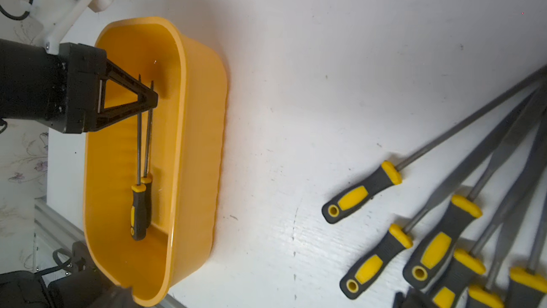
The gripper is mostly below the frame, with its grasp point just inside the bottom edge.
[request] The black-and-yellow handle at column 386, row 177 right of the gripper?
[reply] Yes.
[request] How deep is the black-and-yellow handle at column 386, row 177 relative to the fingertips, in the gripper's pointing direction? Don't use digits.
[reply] Ten centimetres.
